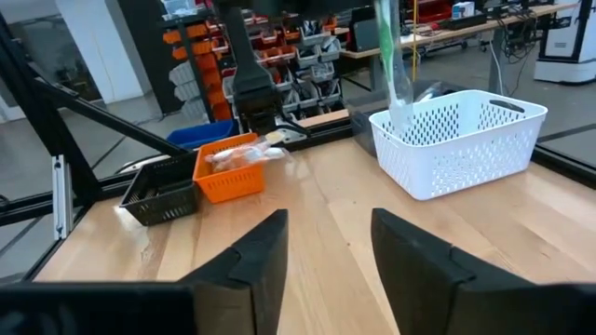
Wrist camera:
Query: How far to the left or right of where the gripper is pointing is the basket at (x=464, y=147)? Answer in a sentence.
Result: To line the gripper up with the basket at (x=464, y=147), it needs to move 18.7cm to the right.
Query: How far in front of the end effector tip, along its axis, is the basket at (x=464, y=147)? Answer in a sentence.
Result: The gripper's remaining advance to be level with the basket at (x=464, y=147) is 25.1cm.
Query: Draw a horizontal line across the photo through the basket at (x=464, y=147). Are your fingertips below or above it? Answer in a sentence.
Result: The fingertips appear below the basket at (x=464, y=147) in the photo.
